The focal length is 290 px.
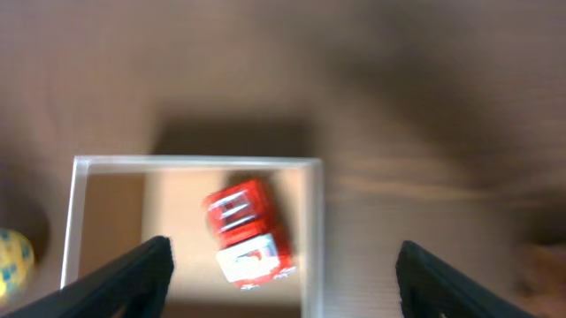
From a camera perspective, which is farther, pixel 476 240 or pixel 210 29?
pixel 210 29

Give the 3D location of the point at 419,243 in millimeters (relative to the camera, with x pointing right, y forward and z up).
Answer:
(141, 290, -87)

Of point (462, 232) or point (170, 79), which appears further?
point (170, 79)

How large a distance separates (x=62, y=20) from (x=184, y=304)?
1.181 feet

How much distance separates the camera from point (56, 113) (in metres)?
0.33

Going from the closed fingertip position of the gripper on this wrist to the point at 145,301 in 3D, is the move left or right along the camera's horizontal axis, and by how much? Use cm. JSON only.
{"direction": "left", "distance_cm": 3.8}

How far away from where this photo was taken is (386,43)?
31.3cm

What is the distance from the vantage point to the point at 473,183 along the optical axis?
0.29 meters

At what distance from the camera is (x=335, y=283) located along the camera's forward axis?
0.956 feet

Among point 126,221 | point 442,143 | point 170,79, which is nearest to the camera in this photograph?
point 126,221

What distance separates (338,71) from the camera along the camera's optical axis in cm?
31.3

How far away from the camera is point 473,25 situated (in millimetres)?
308

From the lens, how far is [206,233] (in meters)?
0.30

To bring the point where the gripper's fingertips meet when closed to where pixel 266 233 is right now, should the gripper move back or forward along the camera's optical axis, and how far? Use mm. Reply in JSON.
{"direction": "forward", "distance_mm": 142}

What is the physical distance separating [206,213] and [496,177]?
30.3 centimetres

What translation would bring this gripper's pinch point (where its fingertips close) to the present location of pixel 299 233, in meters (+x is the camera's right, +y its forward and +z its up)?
(0.020, 0.202, -0.044)

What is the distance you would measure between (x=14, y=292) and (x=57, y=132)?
0.18m

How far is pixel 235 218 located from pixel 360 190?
13.5cm

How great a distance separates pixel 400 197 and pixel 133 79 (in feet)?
1.05

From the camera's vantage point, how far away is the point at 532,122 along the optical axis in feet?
0.96

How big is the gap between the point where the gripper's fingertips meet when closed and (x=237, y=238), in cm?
15.0

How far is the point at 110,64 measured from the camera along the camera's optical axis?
0.33 meters

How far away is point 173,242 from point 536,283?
1.203ft

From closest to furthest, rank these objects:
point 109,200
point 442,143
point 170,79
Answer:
point 109,200 → point 442,143 → point 170,79

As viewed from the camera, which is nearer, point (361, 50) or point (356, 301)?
point (356, 301)

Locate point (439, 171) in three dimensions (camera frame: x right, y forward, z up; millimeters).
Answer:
(165, 295, -15)

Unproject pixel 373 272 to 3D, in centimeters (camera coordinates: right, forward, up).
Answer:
(9.5, 29.0, -11.7)
